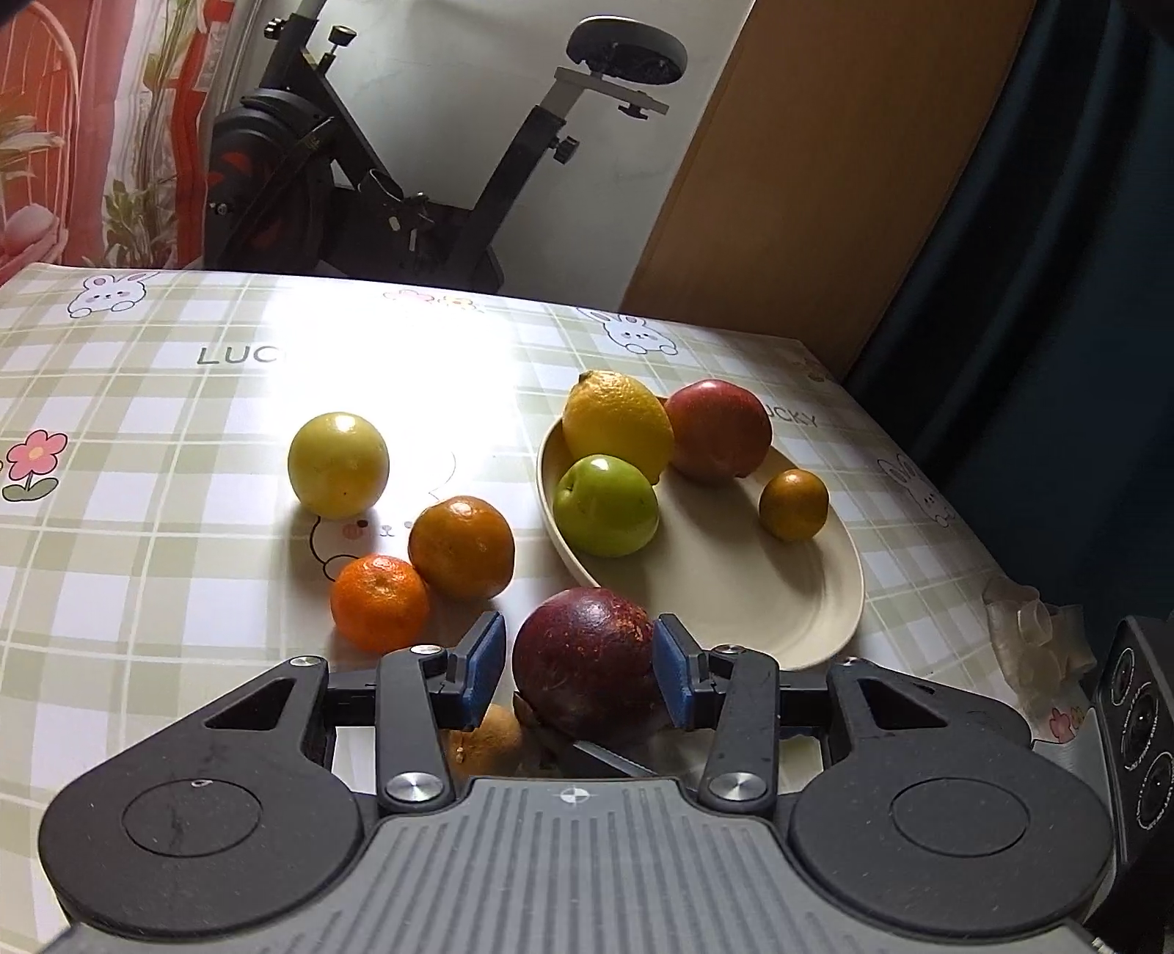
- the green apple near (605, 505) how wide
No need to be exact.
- 0.05 m
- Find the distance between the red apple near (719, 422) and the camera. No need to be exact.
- 0.30 m
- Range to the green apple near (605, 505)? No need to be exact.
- 0.24 m
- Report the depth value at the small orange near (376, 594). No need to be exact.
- 0.18 m
